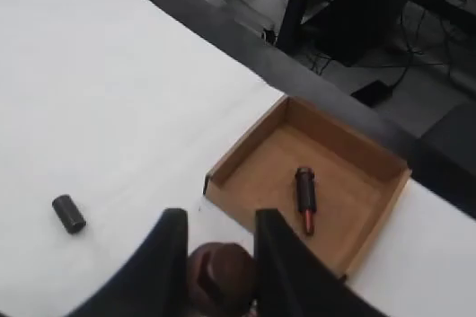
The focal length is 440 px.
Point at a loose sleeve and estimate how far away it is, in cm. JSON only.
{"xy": [70, 213], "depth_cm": 40.0}
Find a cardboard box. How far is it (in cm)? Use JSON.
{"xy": [248, 167], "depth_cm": 47.6}
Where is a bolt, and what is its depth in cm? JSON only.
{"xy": [219, 278], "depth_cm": 10.7}
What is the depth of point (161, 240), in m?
0.097
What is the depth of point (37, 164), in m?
0.444
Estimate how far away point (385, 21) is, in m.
1.761
